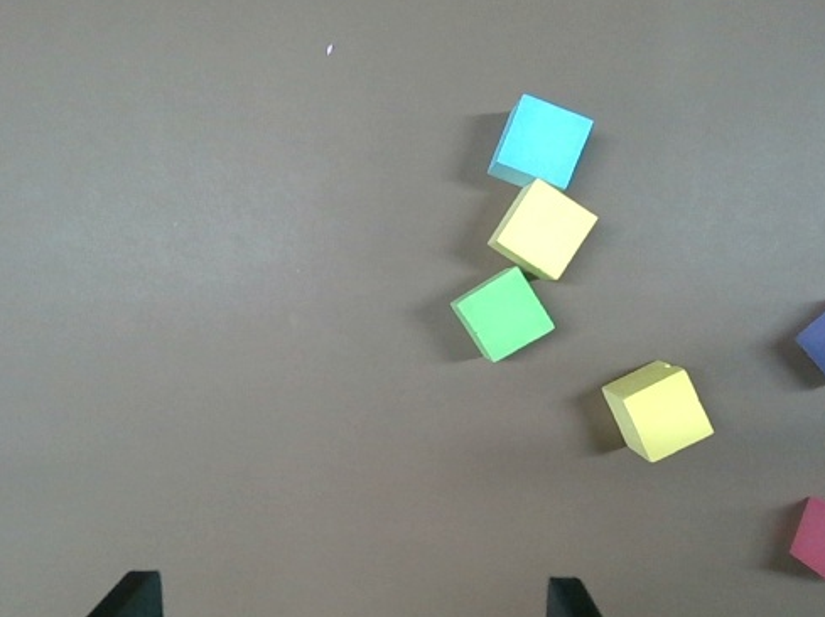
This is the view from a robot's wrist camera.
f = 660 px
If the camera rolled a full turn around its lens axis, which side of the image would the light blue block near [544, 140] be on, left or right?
Right.
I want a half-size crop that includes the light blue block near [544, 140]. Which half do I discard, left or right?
Left.
